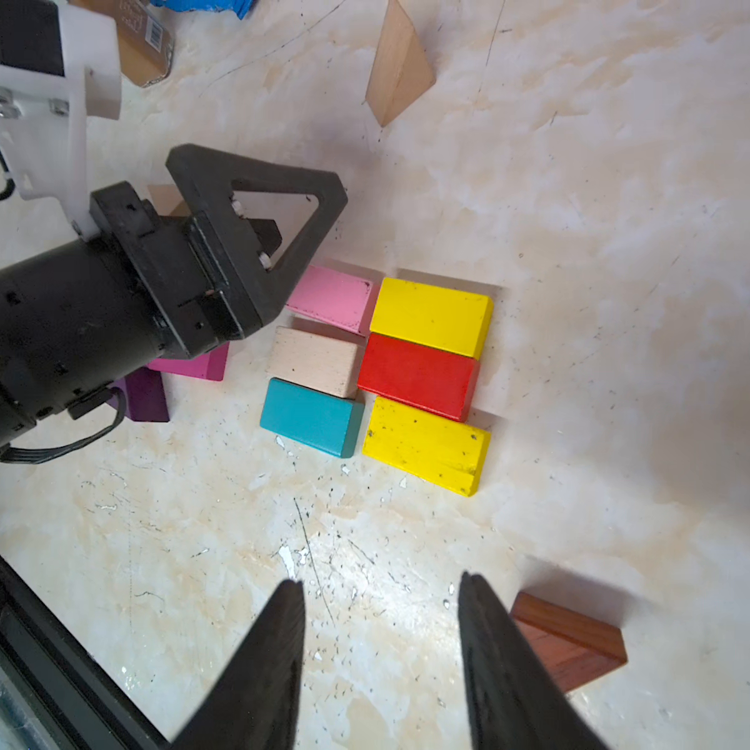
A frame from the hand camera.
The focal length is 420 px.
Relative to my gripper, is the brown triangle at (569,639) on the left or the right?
Right.
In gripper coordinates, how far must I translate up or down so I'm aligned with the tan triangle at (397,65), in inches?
Up: 5 in.
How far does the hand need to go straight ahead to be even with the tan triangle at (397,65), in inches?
9 in.
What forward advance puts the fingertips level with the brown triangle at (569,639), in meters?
0.04 m.
